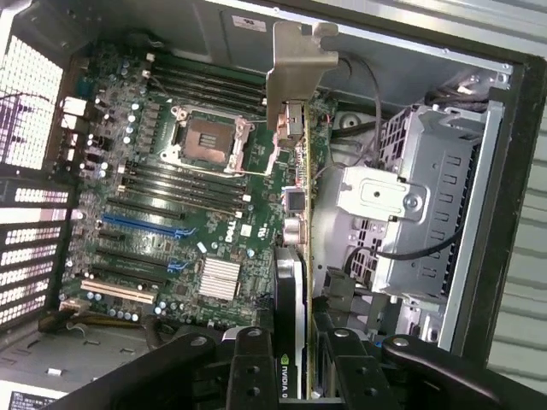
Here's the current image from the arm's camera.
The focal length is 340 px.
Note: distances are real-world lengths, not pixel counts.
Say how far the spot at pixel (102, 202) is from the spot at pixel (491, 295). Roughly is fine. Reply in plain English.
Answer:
About 41 cm, straight-line.
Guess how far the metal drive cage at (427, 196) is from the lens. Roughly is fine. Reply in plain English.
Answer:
About 33 cm.
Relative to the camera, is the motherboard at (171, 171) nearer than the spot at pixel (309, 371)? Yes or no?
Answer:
No
